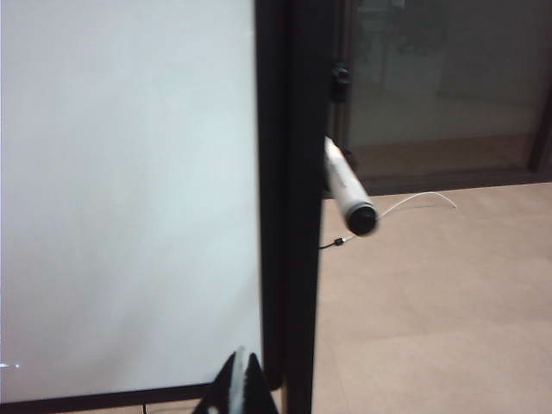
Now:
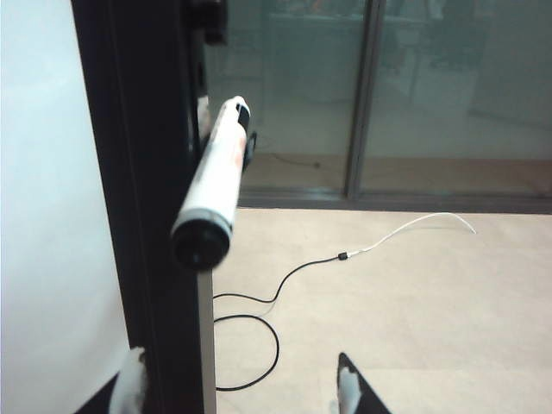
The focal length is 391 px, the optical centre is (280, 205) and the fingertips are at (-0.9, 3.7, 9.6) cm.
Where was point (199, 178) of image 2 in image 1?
[344, 185]
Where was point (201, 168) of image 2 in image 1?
[337, 179]
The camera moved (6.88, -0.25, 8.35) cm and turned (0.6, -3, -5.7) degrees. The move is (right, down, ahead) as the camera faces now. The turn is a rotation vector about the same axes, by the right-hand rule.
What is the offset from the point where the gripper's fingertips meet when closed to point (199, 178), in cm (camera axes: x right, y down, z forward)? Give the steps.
In image 1: (344, 185)
Lens distortion: small
With the camera's turn undone = (344, 185) rotated by (-0.6, 3, 5.7) degrees = (367, 196)
Shift in x = 367 - 199 = 168 px
Pixels from centre = 367 - 280 = 87 px
Depth = (focal length · move right - pixels from centre · move ahead) / shift = (391 · 6.88 - 87 · 8.35) / 168 = (2690.08 - 726.45) / 168 = 1963.63 / 168 = 11.7 cm
Right of the camera = (x - centre x) · depth / focal length = (199 - 280) · 11.7 / 391 = -2.4 cm
Down from the camera = (y - centre y) · depth / focal length = (178 - 205) · 11.7 / 391 = -0.8 cm
Offset = (right, down, depth) - fingertips = (-2.4, -0.8, 11.7) - (-0.9, 3.7, 9.6) = (-1.5, -4.5, 2.1) cm
Between the fingers? no
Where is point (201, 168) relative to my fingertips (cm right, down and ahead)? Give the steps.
In image 1: (337, 179)
Lens distortion: small
With the camera's turn undone = (337, 179) rotated by (-0.6, 3, 5.7) degrees = (360, 190)
Shift in x = 360 - 201 = 159 px
Pixels from centre = 360 - 280 = 80 px
Depth = (focal length · move right - pixels from centre · move ahead) / shift = (391 · 6.88 - 80 · 8.35) / 159 = (2690.08 - 668) / 159 = 2022.08 / 159 = 12.7 cm
Right of the camera = (x - centre x) · depth / focal length = (201 - 280) · 12.7 / 391 = -2.6 cm
Down from the camera = (y - centre y) · depth / focal length = (168 - 205) · 12.7 / 391 = -1.2 cm
Offset = (right, down, depth) - fingertips = (-2.6, -1.2, 12.7) - (-0.9, 3.7, 9.6) = (-1.7, -4.9, 3.1) cm
Between the fingers? no
